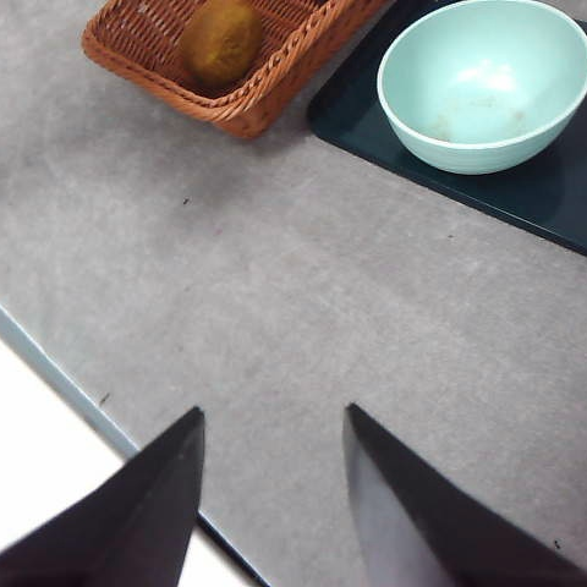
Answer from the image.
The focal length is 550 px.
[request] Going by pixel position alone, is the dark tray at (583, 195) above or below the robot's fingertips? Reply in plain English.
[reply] In the 2D image, the dark tray at (583, 195) is above the robot's fingertips.
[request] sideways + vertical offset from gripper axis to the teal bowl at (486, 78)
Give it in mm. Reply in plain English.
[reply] Go 146 mm right and 71 mm up.
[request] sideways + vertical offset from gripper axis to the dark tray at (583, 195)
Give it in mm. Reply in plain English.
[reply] Go 188 mm right and 6 mm up.
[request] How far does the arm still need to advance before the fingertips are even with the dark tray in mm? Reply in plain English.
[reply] Around 229 mm to go.
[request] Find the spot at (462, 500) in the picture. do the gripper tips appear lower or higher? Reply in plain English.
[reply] In the picture, the gripper tips appear higher than the spot at (462, 500).
